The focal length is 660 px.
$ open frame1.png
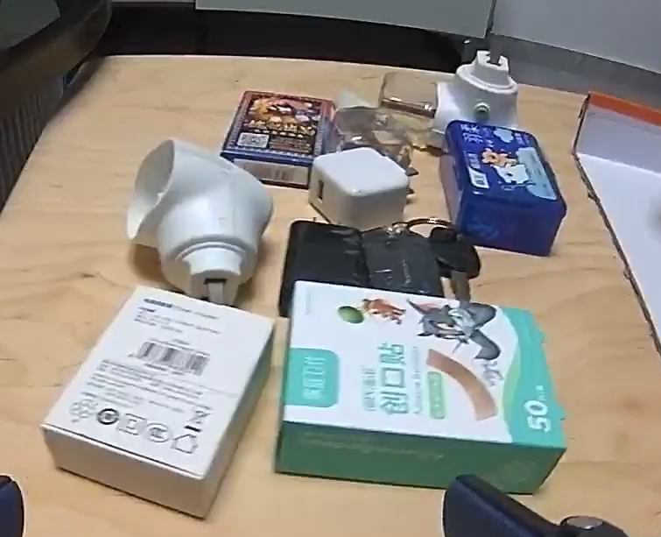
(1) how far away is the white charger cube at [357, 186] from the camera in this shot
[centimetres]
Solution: 32.8 centimetres
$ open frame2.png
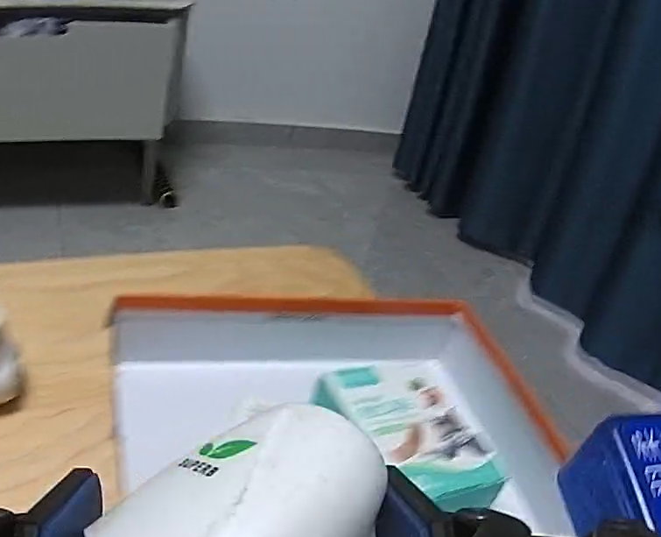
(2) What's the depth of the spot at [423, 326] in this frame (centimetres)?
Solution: 43.9 centimetres
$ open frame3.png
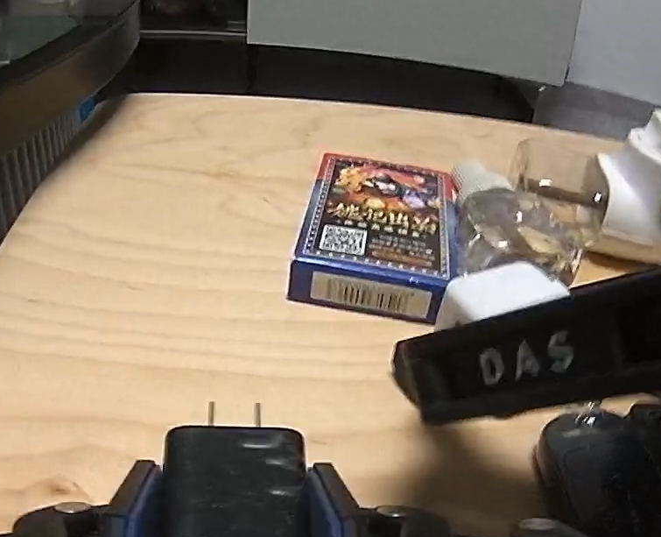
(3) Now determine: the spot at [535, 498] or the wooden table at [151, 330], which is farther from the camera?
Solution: the wooden table at [151, 330]
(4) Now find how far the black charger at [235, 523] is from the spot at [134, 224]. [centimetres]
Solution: 16.7 centimetres
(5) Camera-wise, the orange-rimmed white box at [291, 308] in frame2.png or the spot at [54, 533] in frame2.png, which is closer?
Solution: the spot at [54, 533] in frame2.png
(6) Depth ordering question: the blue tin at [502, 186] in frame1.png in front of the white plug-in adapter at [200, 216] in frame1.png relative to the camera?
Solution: no
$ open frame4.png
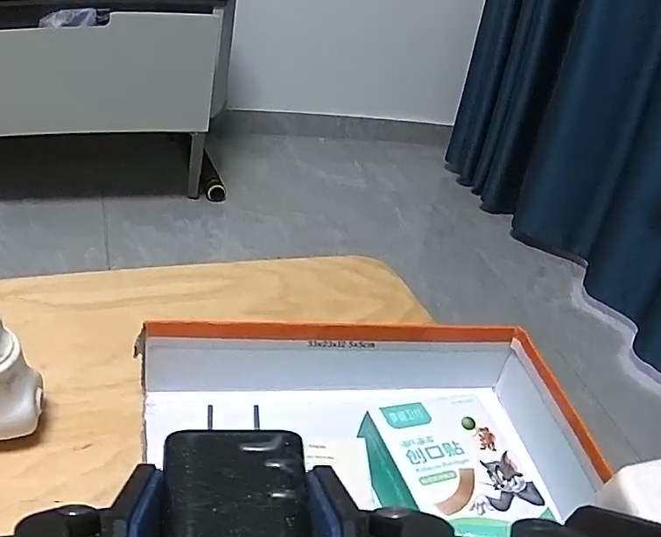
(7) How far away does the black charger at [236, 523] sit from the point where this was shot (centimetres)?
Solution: 13.1 centimetres
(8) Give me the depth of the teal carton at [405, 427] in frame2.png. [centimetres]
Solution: 34.4 centimetres
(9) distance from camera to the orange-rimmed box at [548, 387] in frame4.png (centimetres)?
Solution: 36.7 centimetres
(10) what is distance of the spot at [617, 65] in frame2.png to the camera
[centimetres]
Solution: 122.3 centimetres
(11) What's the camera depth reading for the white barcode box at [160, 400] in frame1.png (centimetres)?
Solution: 20.6 centimetres
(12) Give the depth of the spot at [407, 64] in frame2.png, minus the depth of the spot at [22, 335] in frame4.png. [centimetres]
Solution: 149.0 centimetres
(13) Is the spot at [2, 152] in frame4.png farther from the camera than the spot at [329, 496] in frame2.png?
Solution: yes
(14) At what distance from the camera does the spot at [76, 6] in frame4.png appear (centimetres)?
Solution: 108.1 centimetres
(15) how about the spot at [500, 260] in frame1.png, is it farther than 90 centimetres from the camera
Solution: no
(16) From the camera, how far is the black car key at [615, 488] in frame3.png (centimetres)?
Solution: 16.5 centimetres
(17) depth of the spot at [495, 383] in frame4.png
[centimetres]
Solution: 41.6 centimetres
